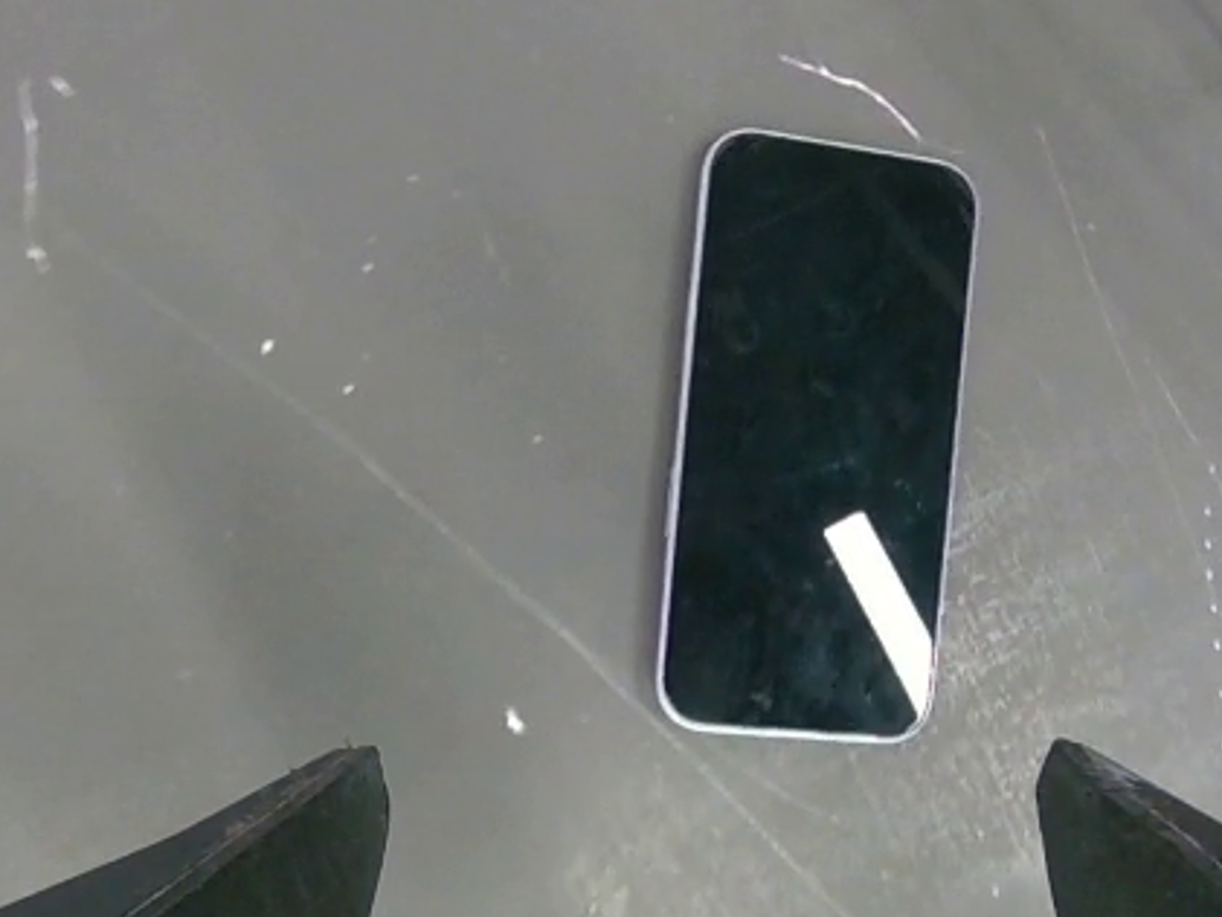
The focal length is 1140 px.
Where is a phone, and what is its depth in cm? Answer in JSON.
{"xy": [837, 251], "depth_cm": 28.1}
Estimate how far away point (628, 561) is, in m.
0.284
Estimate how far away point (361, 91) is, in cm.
26.6
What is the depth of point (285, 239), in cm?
26.6
